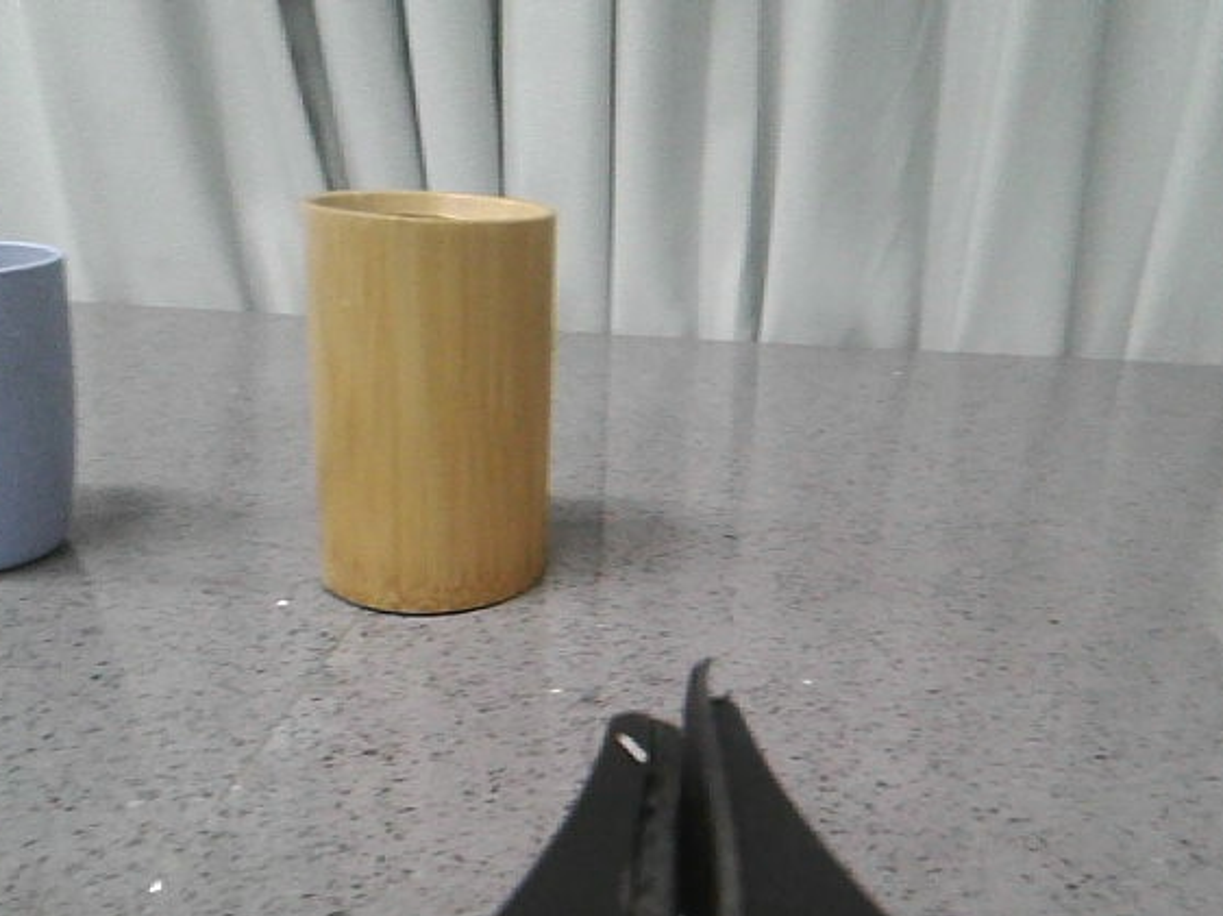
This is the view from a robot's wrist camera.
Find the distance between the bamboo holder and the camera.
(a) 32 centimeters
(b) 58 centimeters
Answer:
a
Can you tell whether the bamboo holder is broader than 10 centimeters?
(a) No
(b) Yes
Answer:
a
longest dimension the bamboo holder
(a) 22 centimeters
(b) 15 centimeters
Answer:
b
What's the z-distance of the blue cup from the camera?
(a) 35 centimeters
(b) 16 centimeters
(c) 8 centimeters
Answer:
a
